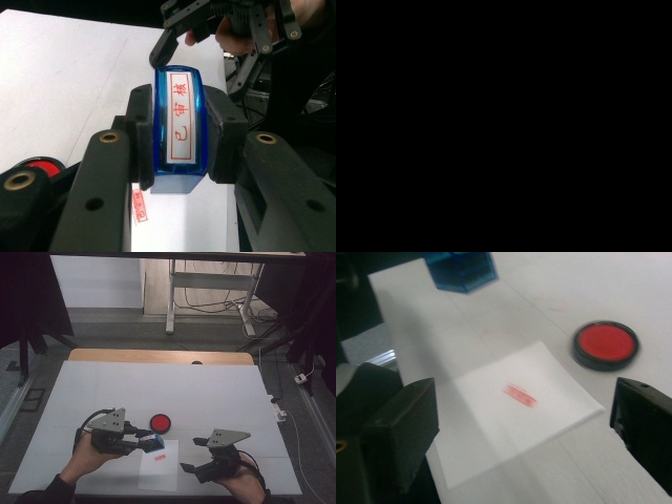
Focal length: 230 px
Relative to the camera, the blue stamp at pixel [180, 123] sits at a depth of 0.099 m.
Point [19, 22] sits 0.474 m from the camera.
The estimated distance from point [3, 33] to the blue stamp at pixel [180, 123] is 0.515 m.
The distance from the camera to point [16, 150] comes out to 0.270 m.
The distance separating point [125, 151] and point [255, 10] is roughly 0.186 m.
distance from point [19, 22] to point [207, 79] is roughly 0.419 m
